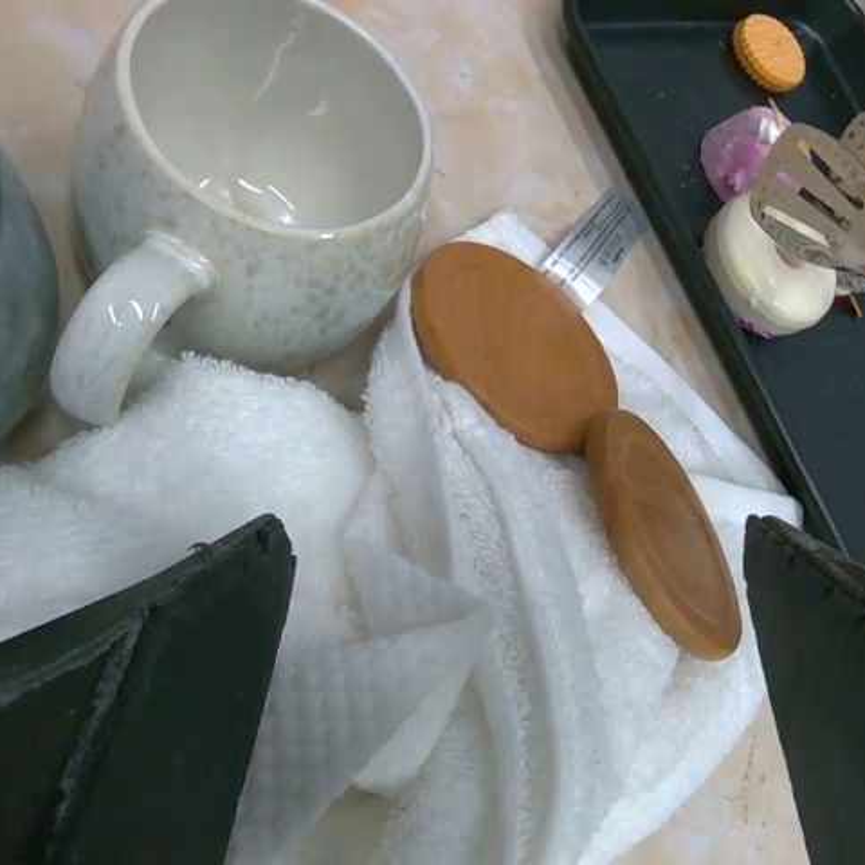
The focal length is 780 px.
If the white mug were pushed sideways until it fit snugly against the pink sweet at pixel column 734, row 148, which way would it travel in the photo, right or left?
=> right
If a person described the pink sweet as being to the left of the white mug here, did they get it right?
=> no
If the gripper traveled in a straight line from the camera to each object, which trip would be shorter, the white mug or the orange biscuit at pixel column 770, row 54?
=> the white mug
